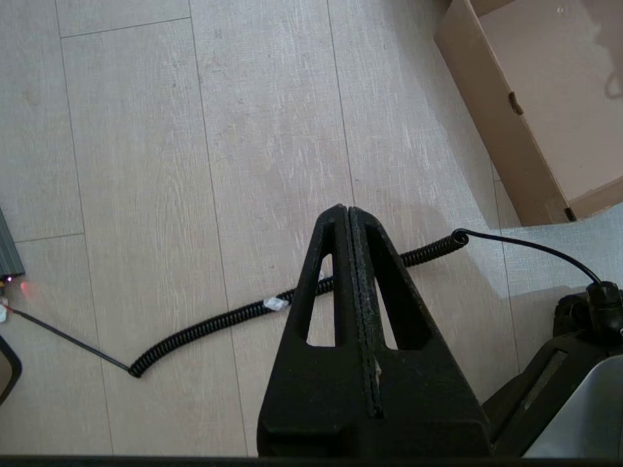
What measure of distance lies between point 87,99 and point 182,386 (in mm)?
454

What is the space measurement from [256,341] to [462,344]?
30.1 cm

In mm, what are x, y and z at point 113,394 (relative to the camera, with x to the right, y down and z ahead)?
(-299, 242, 625)

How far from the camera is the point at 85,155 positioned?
63.0 cm

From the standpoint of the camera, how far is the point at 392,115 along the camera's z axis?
62.7cm

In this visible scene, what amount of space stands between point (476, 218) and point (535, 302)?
15.0cm

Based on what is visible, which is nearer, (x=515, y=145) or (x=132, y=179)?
(x=515, y=145)

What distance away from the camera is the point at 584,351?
15.77 inches

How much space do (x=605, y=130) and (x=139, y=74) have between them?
0.69 m

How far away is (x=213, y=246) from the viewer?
2.055 feet

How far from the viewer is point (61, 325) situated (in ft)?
2.06

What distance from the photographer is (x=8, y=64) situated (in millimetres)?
633

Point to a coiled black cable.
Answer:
[232,315]

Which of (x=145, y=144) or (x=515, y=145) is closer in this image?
(x=515, y=145)

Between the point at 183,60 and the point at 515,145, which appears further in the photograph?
the point at 183,60

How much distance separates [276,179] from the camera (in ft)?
2.06

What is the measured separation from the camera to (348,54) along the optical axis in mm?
630

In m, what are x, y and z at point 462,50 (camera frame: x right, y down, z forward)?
(0.202, -0.245, 0.569)
